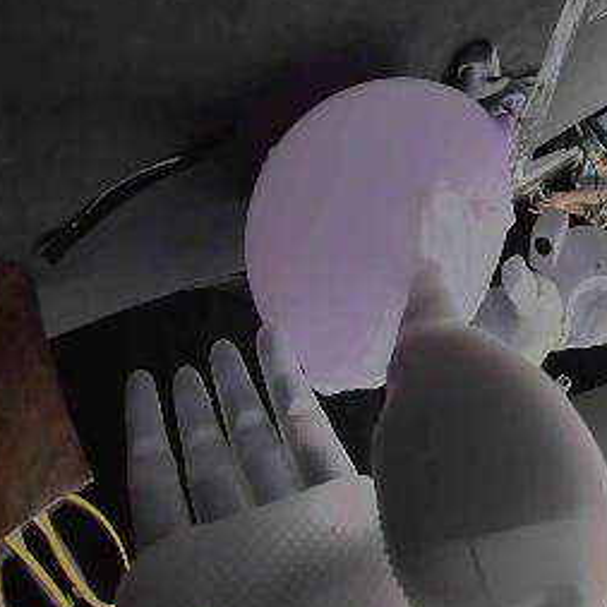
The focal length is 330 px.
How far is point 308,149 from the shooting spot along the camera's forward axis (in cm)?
16.5

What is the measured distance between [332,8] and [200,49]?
0.06 m

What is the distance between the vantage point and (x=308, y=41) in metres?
0.15

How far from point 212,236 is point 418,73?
0.679 ft

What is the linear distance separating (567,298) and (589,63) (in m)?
0.25

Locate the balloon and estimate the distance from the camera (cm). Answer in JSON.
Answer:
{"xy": [349, 224], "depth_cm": 15.8}

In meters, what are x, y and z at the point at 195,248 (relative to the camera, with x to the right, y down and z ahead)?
(-0.102, -0.042, 0.300)

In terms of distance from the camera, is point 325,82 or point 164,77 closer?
point 164,77

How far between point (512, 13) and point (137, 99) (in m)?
0.24

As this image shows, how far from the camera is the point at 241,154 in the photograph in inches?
8.41

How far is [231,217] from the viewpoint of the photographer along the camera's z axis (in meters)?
0.29

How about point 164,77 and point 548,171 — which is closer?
point 164,77

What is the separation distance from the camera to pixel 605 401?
1707mm

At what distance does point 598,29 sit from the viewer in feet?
0.62

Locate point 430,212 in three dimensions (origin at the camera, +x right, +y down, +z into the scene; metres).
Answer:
(0.059, -0.036, 0.142)

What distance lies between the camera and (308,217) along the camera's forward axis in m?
0.17

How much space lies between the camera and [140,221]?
0.711 feet

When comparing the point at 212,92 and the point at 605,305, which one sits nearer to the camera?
the point at 212,92
